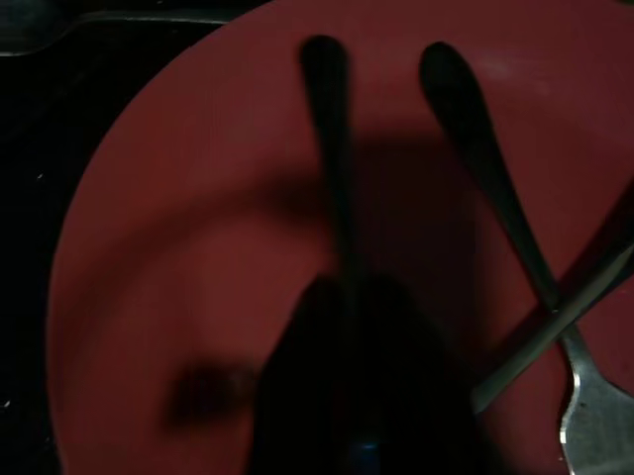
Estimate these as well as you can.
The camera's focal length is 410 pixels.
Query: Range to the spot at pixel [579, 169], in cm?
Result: about 12.7 cm
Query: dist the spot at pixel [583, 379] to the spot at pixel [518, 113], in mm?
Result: about 83 mm
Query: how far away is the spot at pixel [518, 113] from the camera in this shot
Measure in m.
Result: about 0.132 m
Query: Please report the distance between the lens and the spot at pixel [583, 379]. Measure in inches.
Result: about 4.3 in
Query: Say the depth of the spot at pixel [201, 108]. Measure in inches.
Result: about 5.1 in
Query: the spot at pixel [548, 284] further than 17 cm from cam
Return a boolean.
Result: false
